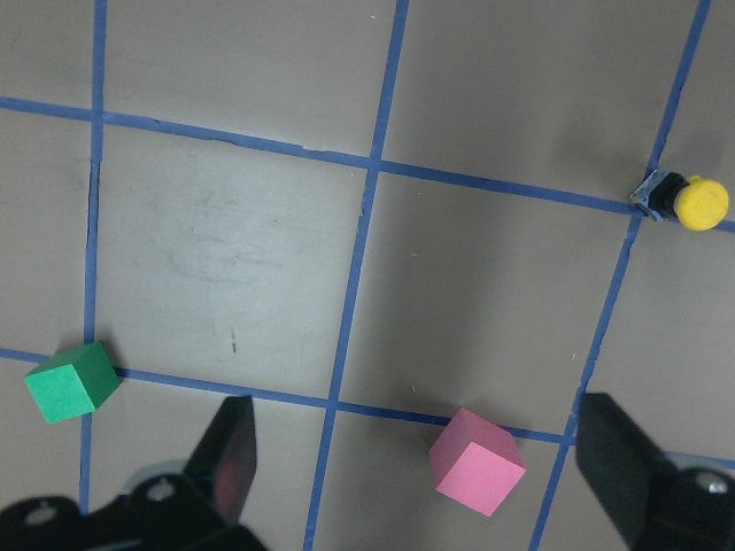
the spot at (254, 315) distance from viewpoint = 50.4 cm
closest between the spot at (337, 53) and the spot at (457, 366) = the spot at (337, 53)
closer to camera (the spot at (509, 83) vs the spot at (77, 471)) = the spot at (509, 83)
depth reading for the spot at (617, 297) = 50.1 cm
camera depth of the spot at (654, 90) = 45.0 cm
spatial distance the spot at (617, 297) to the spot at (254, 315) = 33.9 cm
